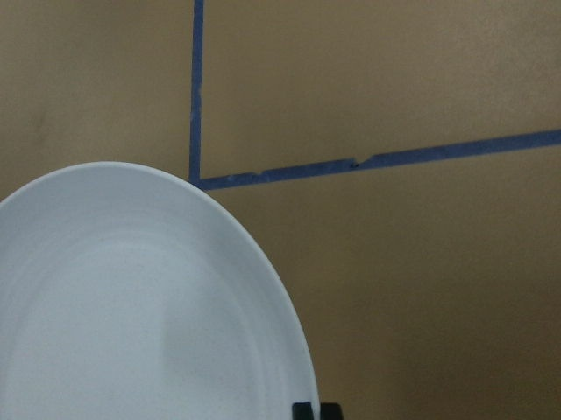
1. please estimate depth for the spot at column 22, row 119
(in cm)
46.6 cm
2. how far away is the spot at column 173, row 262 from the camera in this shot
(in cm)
19.3 cm
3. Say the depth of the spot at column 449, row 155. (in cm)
27.4 cm
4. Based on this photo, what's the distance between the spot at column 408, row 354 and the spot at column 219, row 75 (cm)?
27.5 cm
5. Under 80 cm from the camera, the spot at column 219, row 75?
yep
